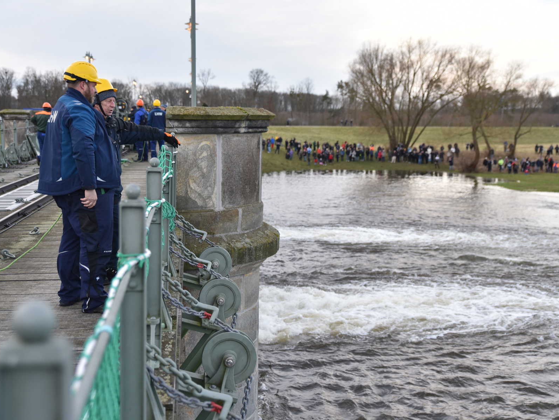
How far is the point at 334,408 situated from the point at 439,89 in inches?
1947

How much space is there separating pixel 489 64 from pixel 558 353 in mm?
44948

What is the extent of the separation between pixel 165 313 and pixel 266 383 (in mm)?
6641

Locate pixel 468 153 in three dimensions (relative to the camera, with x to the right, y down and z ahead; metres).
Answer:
(17.72, -5.27, 49.78)

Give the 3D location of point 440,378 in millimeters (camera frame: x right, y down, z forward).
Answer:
(2958, 3088, 9725)

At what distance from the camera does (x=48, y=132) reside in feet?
13.2

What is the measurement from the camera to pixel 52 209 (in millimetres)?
9035

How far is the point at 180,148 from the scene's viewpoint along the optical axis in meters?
6.27

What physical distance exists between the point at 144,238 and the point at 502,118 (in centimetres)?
5950

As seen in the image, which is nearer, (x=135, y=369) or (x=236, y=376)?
(x=135, y=369)

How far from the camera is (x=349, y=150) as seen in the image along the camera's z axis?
5401 centimetres

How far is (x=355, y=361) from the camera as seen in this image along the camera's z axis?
10.3m

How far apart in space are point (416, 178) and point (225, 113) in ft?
125

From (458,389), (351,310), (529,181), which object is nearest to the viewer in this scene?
(458,389)

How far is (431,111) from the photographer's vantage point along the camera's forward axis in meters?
57.2

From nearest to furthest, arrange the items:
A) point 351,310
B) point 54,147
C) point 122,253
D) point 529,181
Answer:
point 122,253 < point 54,147 < point 351,310 < point 529,181

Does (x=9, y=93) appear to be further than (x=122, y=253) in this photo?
Yes

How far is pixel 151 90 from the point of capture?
2995 inches

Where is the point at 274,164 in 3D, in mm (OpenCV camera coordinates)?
(-447, -4276, 49406)

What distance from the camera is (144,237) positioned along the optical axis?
1.74 meters

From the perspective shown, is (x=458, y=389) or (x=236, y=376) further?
(x=458, y=389)

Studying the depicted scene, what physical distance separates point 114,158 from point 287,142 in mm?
50695

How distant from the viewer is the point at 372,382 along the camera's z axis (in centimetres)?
967
